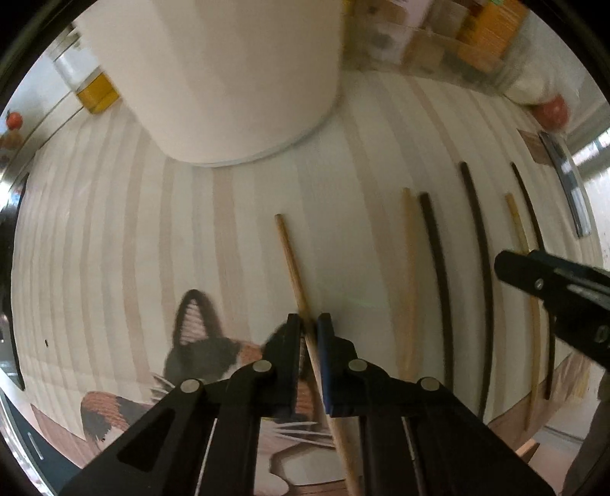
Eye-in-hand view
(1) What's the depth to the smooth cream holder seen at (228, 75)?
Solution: Around 78 millimetres.
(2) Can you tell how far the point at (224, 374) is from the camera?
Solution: The depth is 121 millimetres.
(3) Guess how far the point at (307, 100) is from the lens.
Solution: It's about 123 millimetres away.
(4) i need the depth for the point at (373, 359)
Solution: Roughly 122 millimetres from the viewpoint.
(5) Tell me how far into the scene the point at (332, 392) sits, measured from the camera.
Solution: Around 69 millimetres.
